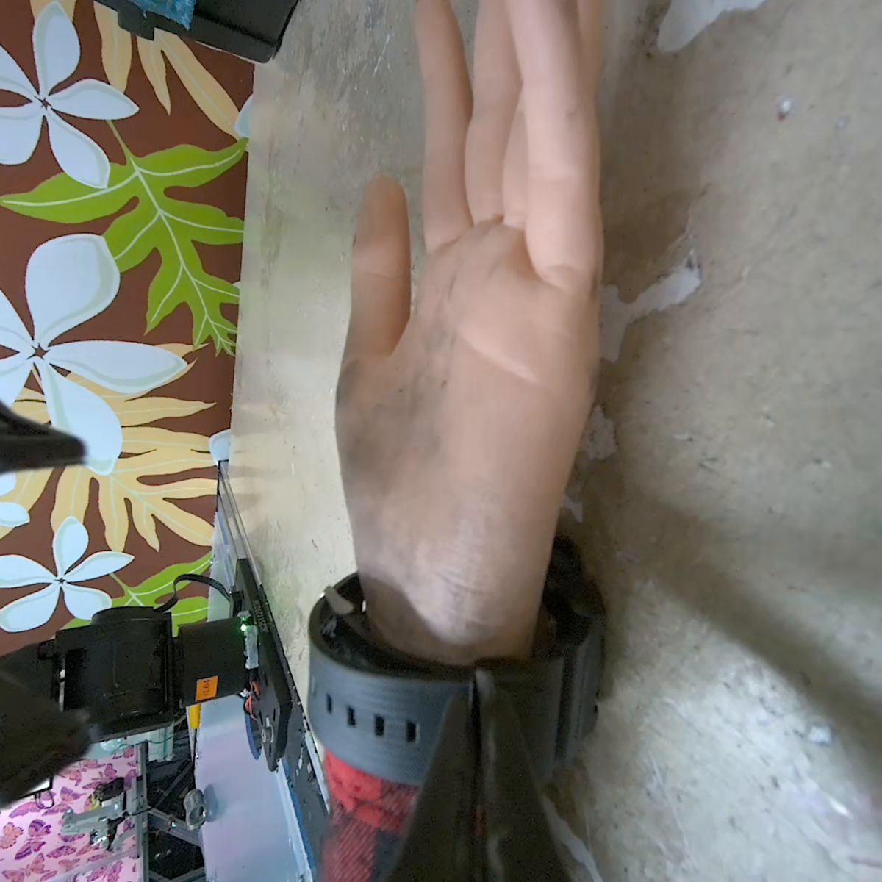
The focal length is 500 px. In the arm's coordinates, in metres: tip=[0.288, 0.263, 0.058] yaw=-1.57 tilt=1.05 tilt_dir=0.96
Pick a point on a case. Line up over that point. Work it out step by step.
Case: pixel (572, 649)
Spot straight below the gripper: (549, 697)
Gap right in the image ≈ -0.002 m
Gap up in the image ≈ 0.008 m
Image right, in the arm's axes = (cos(yaw), sin(yaw)) = (cos(-1.57), sin(-1.57)) = (0.001, -1.000)
Image up, in the arm's axes = (-sin(yaw), cos(yaw)) = (1.000, 0.001)
Move = gap right × image right + gap up × image up = -0.002 × (0.001, -1.000) + 0.008 × (1.000, 0.001) = (0.008, 0.002) m
Target = tip + move = (0.288, 0.263) + (0.008, 0.002) = (0.296, 0.265) m
Distance to move = √(0.008² + 0.002²) = 0.008 m
Already lined up (within 0.02 m)? 0.008 < 0.02, so yes
